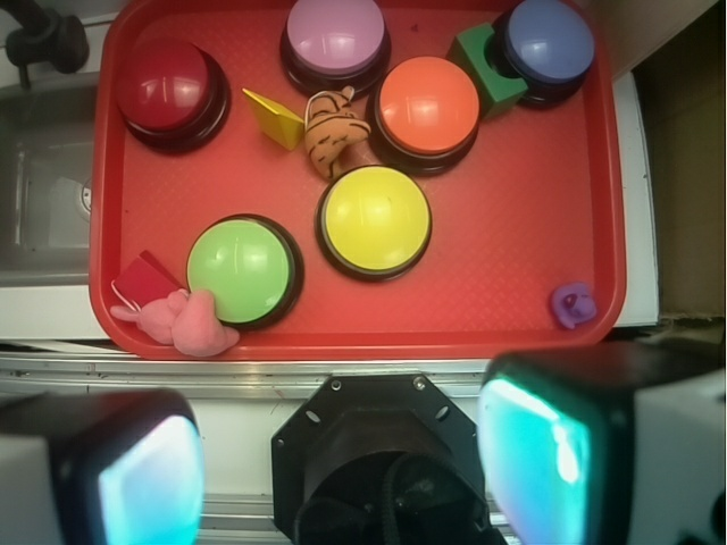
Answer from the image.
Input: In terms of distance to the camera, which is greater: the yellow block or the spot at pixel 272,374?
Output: The spot at pixel 272,374.
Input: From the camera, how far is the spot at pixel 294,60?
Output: 26.5 centimeters.
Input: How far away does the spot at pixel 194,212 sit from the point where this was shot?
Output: 28.5 centimeters.
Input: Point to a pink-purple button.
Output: 333,35
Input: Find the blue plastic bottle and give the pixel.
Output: No blue plastic bottle visible.
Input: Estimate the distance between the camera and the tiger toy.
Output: 24.5 centimeters.
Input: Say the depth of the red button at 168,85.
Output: 25.5 centimeters.
